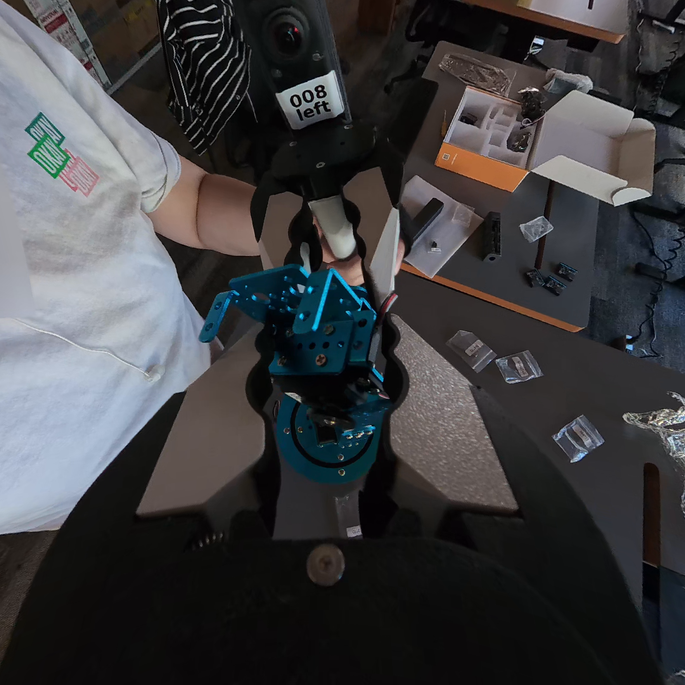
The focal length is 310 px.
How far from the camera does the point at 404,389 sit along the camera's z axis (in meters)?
0.093

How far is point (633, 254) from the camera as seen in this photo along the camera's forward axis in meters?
1.972

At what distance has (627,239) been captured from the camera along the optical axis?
201.9 centimetres

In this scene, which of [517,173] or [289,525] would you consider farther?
[517,173]

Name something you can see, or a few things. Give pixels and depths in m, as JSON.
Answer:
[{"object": "open orange-sided cardboard box", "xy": [495, 144], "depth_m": 1.132}, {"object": "dark table", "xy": [563, 398], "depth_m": 0.451}]

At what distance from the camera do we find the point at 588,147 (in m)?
1.125

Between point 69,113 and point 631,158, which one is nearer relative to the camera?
point 69,113

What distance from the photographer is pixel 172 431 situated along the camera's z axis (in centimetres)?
7.6

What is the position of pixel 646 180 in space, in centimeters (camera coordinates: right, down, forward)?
(91.4, -48.5, 99.2)

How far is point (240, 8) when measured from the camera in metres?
0.156

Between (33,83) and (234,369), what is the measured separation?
308mm

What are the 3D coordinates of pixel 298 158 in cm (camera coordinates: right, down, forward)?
(-3.1, -12.3, 21.1)

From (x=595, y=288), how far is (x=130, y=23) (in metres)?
3.523

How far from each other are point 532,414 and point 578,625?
1.489 ft

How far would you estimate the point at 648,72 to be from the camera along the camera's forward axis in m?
2.757

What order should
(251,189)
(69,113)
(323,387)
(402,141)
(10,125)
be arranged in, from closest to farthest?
(323,387)
(10,125)
(69,113)
(251,189)
(402,141)

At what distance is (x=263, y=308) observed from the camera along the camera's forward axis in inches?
5.18

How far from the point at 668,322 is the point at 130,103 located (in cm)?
364.7
